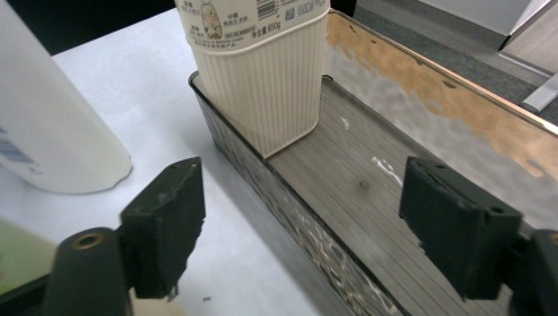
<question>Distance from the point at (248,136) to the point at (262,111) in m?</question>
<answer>0.024</answer>
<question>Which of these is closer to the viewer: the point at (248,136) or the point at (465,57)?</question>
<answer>point at (248,136)</answer>
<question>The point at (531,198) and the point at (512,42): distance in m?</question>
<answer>1.570</answer>
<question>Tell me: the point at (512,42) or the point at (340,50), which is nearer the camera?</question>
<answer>point at (340,50)</answer>
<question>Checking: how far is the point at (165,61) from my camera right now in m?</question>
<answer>0.357</answer>
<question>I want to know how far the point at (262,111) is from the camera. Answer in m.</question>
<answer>0.214</answer>
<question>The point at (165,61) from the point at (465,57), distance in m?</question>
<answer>1.421</answer>
